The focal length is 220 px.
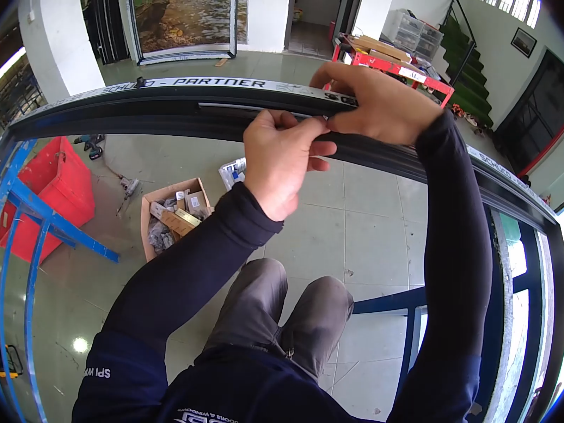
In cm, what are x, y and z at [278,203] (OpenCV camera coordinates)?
(-0.3, -0.7, 19.7)

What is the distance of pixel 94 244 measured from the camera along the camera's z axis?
69.7 centimetres

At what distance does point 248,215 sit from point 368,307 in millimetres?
605

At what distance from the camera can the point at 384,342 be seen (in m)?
0.816

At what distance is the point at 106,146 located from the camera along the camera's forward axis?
1.233 m

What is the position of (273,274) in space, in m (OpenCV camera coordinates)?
(-0.027, 0.201, 0.678)

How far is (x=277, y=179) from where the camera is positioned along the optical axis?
18.9 cm

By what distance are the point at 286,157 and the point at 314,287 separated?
1.806 feet

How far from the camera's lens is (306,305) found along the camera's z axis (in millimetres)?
603

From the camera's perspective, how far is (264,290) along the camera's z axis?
61.9 centimetres

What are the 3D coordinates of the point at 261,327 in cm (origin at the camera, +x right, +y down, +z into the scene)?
(-5.4, 31.6, 53.1)

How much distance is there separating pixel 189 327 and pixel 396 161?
3.178ft

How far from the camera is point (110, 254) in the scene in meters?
0.806

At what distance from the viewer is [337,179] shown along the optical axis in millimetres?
1266

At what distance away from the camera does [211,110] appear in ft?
0.846

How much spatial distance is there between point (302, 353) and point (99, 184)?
59.80 inches
